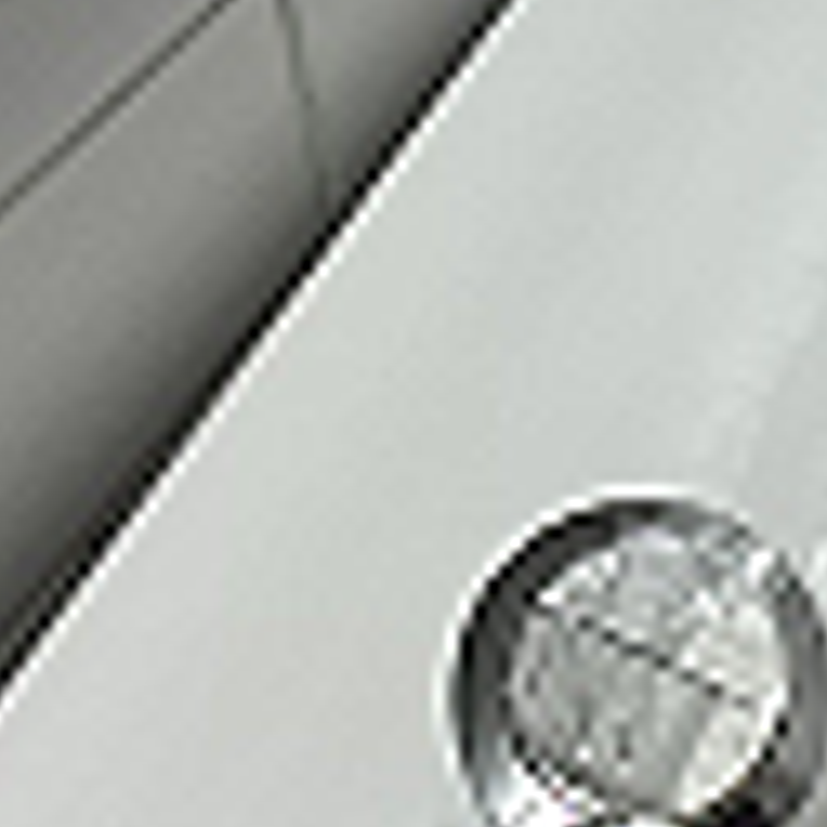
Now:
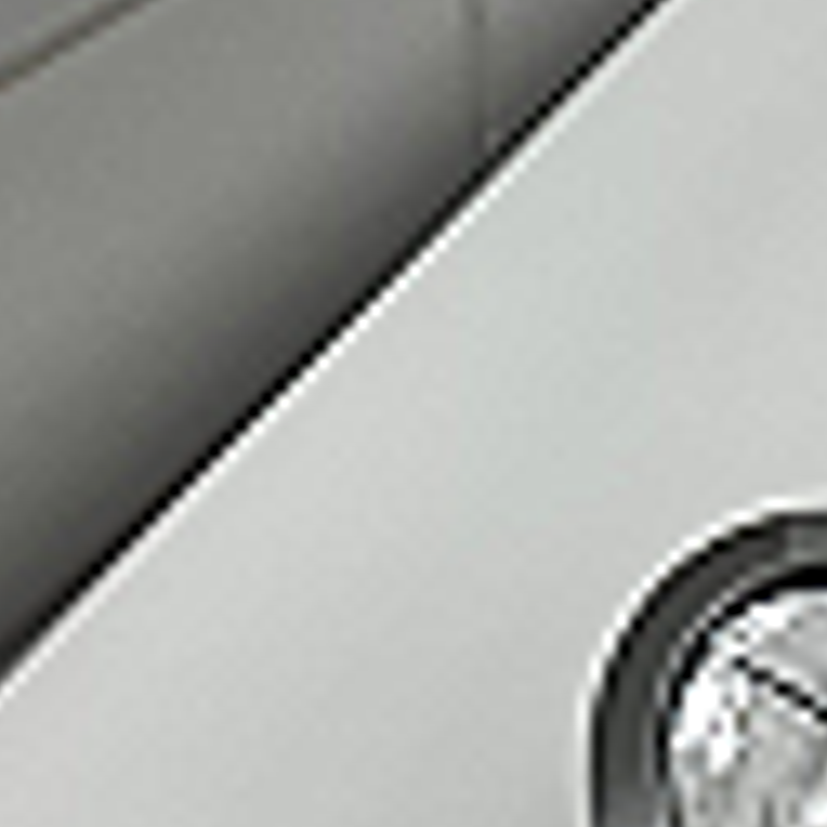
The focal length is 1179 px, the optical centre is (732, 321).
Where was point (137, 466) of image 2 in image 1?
[72, 497]
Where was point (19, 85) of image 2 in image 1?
out of view
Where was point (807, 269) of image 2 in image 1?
[599, 298]
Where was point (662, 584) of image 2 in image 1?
[503, 570]
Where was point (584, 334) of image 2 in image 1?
[424, 372]
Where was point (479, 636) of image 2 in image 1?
[362, 623]
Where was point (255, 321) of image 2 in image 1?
[154, 376]
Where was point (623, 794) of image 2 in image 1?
[476, 727]
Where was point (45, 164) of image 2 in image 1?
out of view
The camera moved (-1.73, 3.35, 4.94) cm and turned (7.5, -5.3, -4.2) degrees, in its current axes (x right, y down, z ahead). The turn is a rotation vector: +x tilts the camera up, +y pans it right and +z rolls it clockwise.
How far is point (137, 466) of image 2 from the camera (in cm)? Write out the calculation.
In image 1: (72, 497)
Lens distortion: small
With the camera's turn undone = (72, 497) rotated by (-7.5, 5.3, 4.2) degrees = (178, 602)
Disparity in y = 602 - 466 = 136 px
Pixels from centre = 602 - 321 = 281 px
Depth = (focal length * move down - pixels from centre * move ahead) / disparity = (1179 * 3.35 - 281 * 4.94) / 136 = (3949.65 - 1388.14) / 136 = 2561.51 / 136 = 18.8 cm
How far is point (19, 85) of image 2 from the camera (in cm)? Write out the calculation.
In image 1: out of view, so can't triangulate
Depth ~ 13.1 cm
